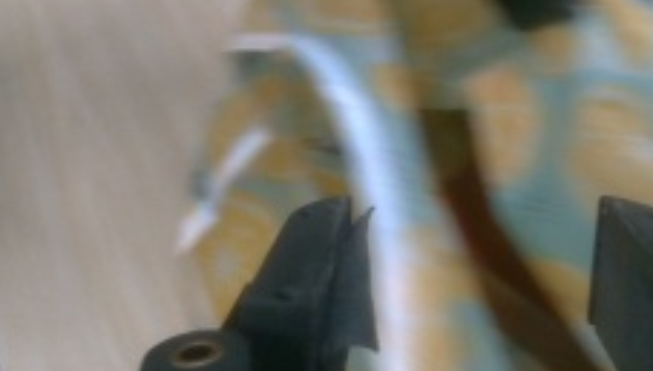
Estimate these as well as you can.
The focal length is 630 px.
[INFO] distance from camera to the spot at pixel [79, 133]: 34.0 cm.
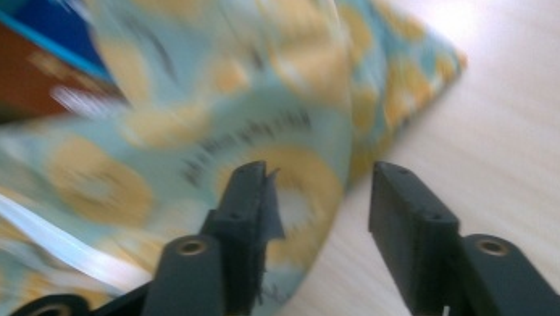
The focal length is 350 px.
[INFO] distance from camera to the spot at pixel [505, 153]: 21.9 cm.
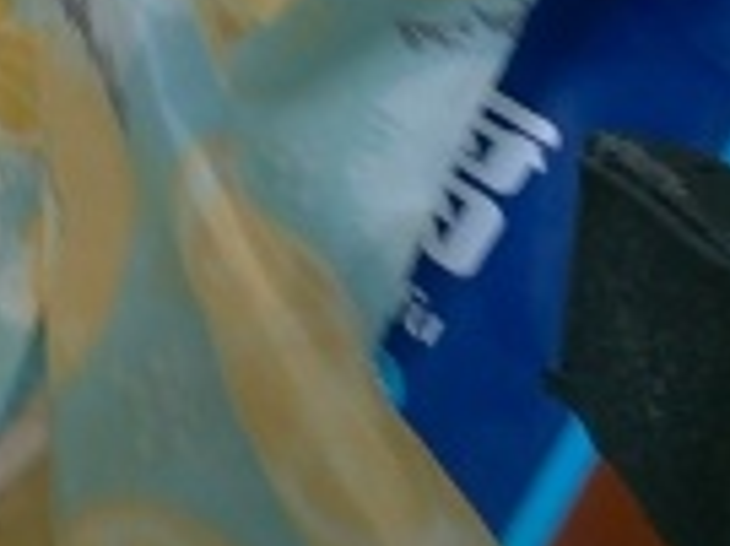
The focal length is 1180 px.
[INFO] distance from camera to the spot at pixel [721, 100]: 21.6 cm.
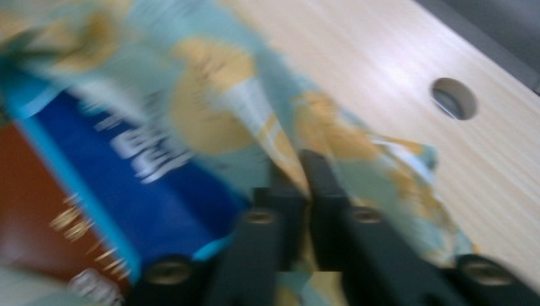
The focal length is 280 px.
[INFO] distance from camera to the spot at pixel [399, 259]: 5.6 cm.
